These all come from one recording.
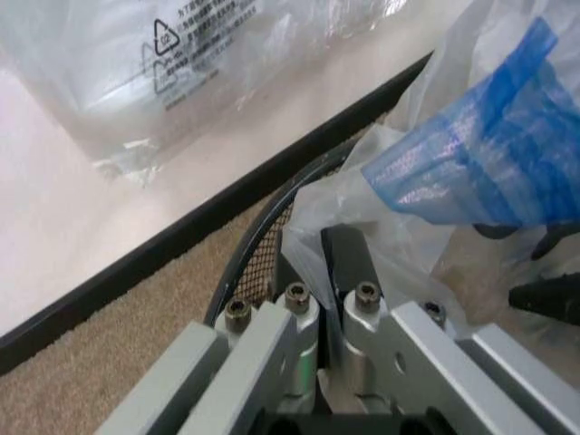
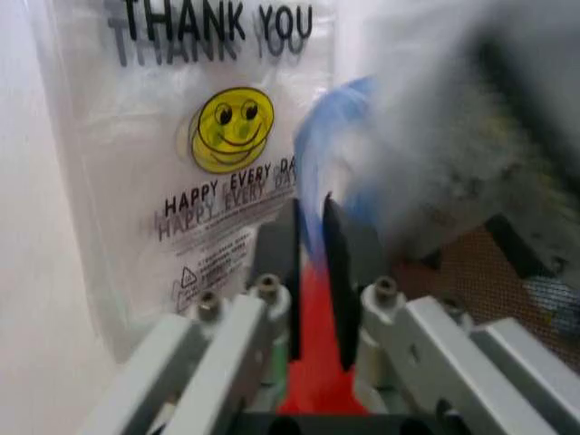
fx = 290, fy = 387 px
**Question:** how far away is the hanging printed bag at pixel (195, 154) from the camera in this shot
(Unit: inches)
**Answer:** The range from the camera to the hanging printed bag at pixel (195, 154) is 13.0 in.

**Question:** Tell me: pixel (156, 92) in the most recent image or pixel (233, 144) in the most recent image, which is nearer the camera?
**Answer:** When pixel (156, 92) in the most recent image and pixel (233, 144) in the most recent image are compared by distance to the camera, the closer is pixel (156, 92) in the most recent image.

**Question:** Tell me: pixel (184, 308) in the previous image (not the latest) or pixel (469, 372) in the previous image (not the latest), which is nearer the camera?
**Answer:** For pixel (184, 308) in the previous image (not the latest) versus pixel (469, 372) in the previous image (not the latest), closer to the camera is pixel (469, 372) in the previous image (not the latest).

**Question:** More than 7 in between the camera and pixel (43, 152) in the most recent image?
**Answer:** yes

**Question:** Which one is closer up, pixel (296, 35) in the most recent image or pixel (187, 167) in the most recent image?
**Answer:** Between pixel (296, 35) in the most recent image and pixel (187, 167) in the most recent image, the one closer to the camera is pixel (187, 167) in the most recent image.

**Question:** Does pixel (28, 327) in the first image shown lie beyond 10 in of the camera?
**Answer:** yes

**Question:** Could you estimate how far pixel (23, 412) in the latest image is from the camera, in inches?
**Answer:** The depth of pixel (23, 412) in the latest image is 12.6 in.

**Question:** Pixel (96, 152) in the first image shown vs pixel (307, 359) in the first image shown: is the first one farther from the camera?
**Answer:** yes

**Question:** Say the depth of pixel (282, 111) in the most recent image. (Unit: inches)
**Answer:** Pixel (282, 111) in the most recent image is at a depth of 15.7 in.

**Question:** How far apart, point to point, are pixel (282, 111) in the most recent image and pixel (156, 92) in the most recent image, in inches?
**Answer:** Straight-line distance, pixel (282, 111) in the most recent image to pixel (156, 92) in the most recent image: 6.5 in.

